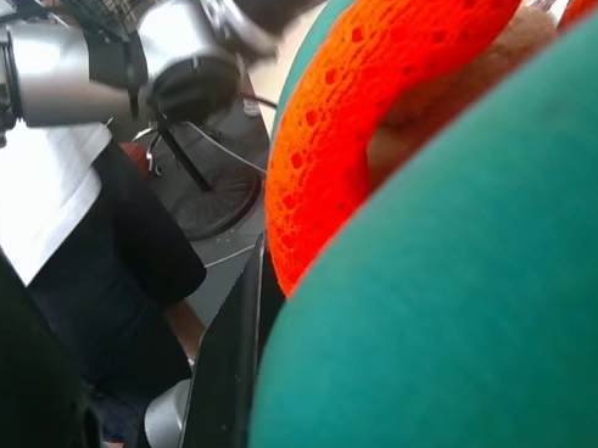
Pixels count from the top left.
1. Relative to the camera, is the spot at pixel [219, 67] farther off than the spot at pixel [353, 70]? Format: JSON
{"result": true}
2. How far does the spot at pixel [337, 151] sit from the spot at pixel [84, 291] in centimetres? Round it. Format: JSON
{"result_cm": 63}
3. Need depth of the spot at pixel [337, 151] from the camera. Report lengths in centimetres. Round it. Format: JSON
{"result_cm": 6}
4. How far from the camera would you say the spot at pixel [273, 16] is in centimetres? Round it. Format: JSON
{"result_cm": 29}
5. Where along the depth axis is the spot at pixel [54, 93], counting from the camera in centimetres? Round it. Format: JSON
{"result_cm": 28}
